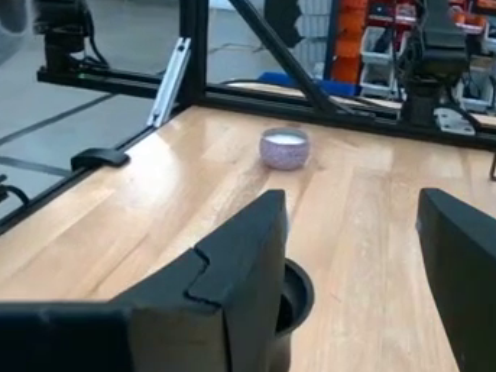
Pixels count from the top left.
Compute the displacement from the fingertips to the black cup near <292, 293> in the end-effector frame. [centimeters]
1.4 centimetres to the left; 2.4 centimetres down; 0.1 centimetres back
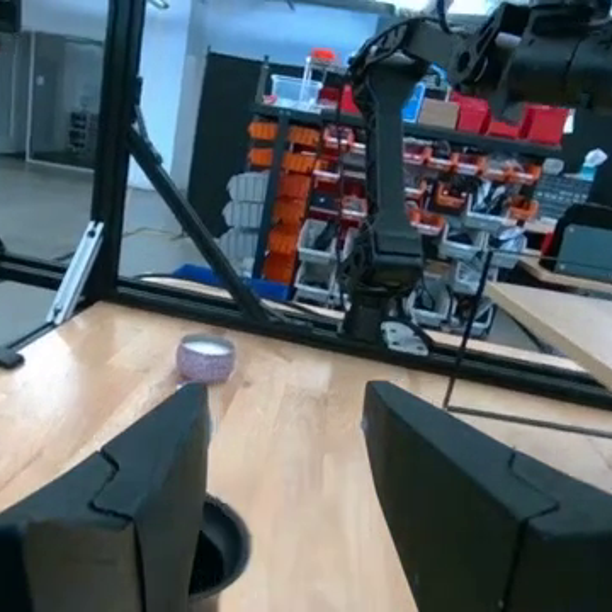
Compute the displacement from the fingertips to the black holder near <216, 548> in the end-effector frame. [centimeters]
1.4 centimetres to the left; 3.6 centimetres down; 0.1 centimetres back
